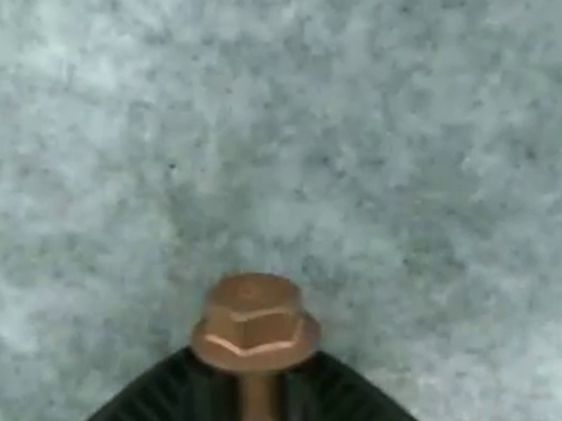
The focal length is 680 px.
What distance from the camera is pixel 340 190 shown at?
114 millimetres

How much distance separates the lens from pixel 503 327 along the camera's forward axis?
0.409ft

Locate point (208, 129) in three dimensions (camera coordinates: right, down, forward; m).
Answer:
(-0.012, -0.013, 0.109)

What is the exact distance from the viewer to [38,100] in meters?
0.106

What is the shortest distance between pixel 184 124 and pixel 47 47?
23 mm

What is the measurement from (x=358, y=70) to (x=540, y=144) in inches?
1.33

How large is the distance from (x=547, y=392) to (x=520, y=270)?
0.027m

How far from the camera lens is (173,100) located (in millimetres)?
108

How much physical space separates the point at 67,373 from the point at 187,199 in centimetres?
3.8

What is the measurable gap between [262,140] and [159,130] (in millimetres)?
16

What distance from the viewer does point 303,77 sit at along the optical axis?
109mm

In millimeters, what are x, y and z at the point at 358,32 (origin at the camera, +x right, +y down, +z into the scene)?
(12, -28, 108)

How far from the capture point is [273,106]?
110 mm

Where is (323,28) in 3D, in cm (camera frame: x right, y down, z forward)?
(0.7, -2.8, 10.7)

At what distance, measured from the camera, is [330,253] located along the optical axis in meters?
0.117

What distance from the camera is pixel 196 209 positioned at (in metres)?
0.113

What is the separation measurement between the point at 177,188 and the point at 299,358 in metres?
0.034

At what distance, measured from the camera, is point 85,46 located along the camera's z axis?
0.104 m
